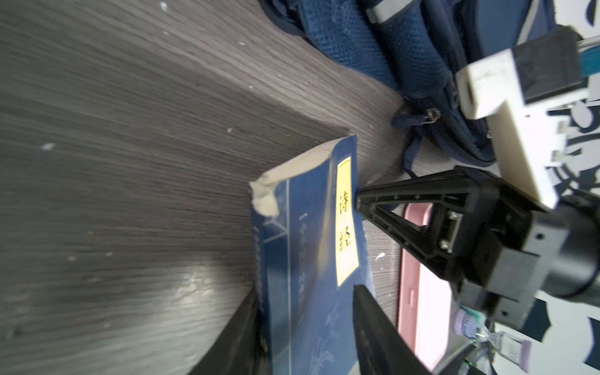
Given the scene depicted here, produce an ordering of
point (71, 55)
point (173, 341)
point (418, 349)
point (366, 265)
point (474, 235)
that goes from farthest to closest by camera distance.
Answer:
point (418, 349) → point (366, 265) → point (474, 235) → point (173, 341) → point (71, 55)

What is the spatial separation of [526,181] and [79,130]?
0.722 feet

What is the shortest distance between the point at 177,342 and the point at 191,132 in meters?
0.103

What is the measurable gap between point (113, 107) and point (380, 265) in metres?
0.237

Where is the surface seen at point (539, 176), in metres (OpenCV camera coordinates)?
(0.126, -0.002, 0.113)

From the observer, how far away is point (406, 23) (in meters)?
0.133

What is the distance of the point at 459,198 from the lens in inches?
5.30

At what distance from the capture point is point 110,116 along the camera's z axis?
0.287 ft

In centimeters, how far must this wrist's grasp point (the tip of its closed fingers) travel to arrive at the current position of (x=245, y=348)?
3.7

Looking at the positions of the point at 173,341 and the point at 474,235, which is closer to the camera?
the point at 173,341

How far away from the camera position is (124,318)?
96 millimetres

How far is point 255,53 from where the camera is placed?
0.123m

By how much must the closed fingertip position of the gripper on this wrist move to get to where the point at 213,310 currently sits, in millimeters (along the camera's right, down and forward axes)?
(-53, 19, 26)

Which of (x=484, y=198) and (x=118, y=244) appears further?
(x=484, y=198)

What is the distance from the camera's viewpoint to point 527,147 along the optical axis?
117 millimetres

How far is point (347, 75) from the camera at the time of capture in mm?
172

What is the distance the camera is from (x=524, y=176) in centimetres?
12.1

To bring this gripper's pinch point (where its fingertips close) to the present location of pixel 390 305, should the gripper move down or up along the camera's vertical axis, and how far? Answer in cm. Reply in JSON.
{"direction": "down", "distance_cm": 8.4}

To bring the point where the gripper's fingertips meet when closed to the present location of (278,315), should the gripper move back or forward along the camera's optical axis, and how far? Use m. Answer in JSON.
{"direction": "back", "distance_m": 0.022}

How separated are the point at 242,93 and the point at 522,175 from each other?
16.9 centimetres

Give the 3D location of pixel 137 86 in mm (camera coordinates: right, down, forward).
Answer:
(-75, -39, 92)

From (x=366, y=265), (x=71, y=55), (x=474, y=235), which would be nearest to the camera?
(x=71, y=55)

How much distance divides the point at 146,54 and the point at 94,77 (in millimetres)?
22

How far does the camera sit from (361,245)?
180mm

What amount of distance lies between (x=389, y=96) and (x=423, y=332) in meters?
0.241

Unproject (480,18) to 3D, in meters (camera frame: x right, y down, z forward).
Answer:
(0.153, -0.133, 0.185)

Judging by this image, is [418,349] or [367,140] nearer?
[367,140]
